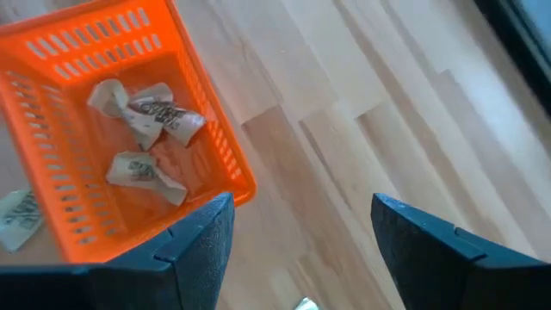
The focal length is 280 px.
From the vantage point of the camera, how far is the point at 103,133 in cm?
21.5

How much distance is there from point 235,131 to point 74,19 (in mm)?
127

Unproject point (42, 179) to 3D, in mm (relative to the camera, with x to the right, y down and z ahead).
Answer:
(-135, 13, 157)

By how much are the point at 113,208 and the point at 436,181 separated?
0.897ft

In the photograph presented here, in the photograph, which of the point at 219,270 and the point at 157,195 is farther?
the point at 157,195

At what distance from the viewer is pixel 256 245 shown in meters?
0.22

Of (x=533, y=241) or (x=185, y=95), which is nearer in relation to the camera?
(x=185, y=95)

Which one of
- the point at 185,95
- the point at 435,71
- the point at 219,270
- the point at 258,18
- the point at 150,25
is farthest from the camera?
the point at 435,71

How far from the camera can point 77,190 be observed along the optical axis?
182 mm

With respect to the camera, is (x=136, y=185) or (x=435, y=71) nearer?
(x=136, y=185)

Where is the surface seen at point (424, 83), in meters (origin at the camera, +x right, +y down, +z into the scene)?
(0.138, -0.070, 0.267)

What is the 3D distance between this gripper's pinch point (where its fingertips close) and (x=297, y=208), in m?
0.13

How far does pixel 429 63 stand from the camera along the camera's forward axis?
0.27 metres

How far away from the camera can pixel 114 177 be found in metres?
0.21

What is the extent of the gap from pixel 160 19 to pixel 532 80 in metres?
0.35

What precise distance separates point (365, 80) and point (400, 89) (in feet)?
0.12

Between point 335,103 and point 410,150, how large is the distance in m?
0.08

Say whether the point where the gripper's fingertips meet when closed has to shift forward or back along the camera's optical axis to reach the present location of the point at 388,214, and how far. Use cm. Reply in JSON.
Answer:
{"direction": "back", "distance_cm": 1.8}

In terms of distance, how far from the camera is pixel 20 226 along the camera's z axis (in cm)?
19.7

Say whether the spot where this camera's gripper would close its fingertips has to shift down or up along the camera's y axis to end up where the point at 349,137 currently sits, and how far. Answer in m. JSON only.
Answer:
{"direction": "up", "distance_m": 0.036}

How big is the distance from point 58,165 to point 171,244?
6.17 inches

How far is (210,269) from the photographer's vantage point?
0.08 meters

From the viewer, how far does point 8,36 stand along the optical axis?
16.5cm

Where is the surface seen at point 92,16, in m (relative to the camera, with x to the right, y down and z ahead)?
(-0.120, -0.089, 0.177)

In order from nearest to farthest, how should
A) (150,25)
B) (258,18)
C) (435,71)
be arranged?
(150,25), (258,18), (435,71)

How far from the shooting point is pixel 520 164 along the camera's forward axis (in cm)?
27.1

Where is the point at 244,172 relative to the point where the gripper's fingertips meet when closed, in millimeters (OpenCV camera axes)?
(-33, -9, 66)
